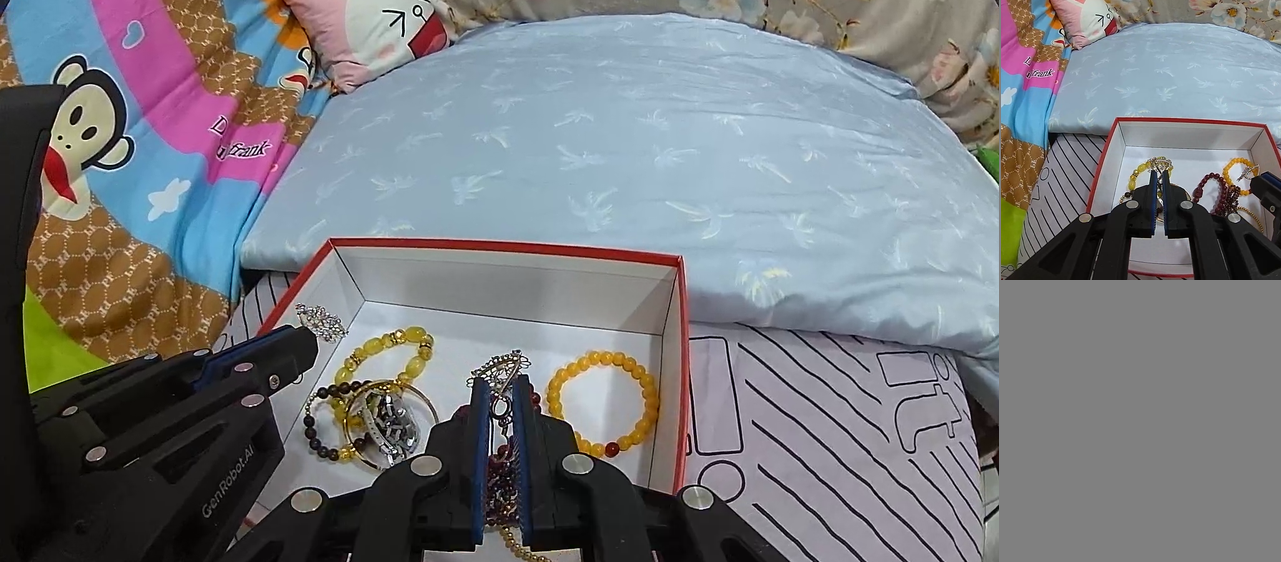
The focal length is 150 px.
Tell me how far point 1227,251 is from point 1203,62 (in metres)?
0.45

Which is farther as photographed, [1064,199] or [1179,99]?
[1179,99]

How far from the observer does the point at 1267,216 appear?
5.59 inches

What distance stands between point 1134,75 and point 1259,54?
60.2 centimetres

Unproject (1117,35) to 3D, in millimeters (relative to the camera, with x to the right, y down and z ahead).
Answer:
(-135, -514, 633)

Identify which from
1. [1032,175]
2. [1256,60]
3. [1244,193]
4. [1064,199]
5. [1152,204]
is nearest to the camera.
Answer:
[1152,204]

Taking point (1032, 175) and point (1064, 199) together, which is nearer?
point (1064, 199)

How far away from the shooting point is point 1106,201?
0.586 feet

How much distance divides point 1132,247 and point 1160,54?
47.9 centimetres

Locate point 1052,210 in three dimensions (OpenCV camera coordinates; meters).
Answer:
(-0.144, 0.111, 0.195)

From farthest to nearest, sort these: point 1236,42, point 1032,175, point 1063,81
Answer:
point 1236,42
point 1063,81
point 1032,175

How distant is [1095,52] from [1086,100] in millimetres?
318

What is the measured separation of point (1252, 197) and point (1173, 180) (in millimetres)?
126

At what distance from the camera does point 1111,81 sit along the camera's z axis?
13.07 inches

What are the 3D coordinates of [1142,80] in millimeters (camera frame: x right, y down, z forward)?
(1, -132, 322)

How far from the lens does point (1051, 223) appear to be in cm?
18.1

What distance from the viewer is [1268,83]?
0.982 ft

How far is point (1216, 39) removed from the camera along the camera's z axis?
1.759ft

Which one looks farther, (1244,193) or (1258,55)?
(1258,55)

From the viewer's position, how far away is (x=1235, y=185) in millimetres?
177

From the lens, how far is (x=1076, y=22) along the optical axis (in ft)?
1.61

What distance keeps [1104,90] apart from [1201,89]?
20.5 centimetres

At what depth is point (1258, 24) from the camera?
0.51 metres
